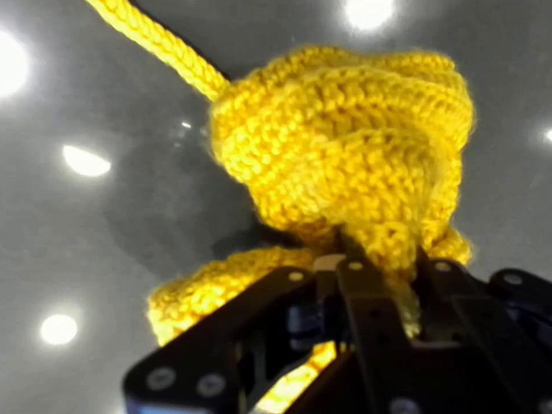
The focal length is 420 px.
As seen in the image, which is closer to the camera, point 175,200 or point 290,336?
point 290,336

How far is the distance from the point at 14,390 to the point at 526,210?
330 millimetres

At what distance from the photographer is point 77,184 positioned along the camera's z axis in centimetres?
22.0

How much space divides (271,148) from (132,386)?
3.68 inches

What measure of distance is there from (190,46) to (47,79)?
0.068 meters

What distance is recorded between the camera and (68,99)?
0.682 feet

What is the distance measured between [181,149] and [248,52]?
6.0 centimetres

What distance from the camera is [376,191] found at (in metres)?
0.136

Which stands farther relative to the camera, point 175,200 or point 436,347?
point 175,200

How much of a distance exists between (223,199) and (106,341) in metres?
0.107

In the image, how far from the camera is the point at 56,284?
23.3cm

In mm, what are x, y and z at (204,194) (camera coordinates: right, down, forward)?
(-38, -7, 232)

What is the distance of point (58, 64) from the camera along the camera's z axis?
0.203m

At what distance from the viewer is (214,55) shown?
0.212 meters

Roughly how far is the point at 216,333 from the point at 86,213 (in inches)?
6.08

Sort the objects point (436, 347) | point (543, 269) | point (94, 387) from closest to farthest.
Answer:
point (436, 347) < point (94, 387) < point (543, 269)

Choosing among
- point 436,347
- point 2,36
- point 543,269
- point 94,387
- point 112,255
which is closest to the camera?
point 436,347

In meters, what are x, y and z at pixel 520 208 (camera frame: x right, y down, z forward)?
(0.161, 0.001, 0.268)

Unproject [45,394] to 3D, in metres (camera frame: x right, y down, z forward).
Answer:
(-0.132, 0.108, 0.251)

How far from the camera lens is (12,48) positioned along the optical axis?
7.81 inches

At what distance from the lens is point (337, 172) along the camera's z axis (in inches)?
5.53

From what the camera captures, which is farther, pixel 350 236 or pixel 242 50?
pixel 242 50

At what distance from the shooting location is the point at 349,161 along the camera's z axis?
13.9 cm
